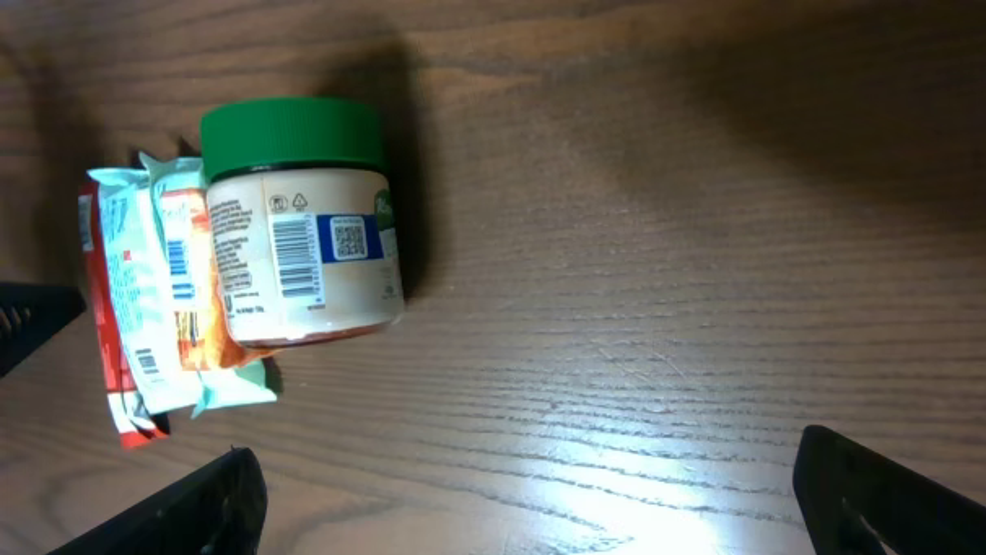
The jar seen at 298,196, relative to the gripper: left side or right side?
left
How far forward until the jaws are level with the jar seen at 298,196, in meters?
approximately 0.104 meters
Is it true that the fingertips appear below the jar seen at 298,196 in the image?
yes
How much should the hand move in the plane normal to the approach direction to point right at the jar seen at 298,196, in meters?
left 0.075 meters and up 0.026 meters
